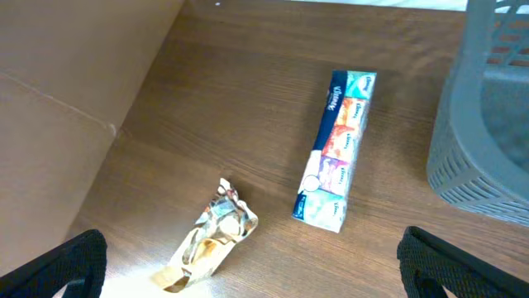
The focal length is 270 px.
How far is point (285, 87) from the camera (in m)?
0.56
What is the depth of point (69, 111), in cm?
54.4
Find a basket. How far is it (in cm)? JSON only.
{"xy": [478, 158], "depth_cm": 17.3}
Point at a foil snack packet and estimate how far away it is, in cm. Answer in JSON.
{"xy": [226, 223], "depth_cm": 44.7}
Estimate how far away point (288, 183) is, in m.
0.49
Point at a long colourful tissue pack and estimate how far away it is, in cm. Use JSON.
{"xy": [320, 207], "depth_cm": 40.3}
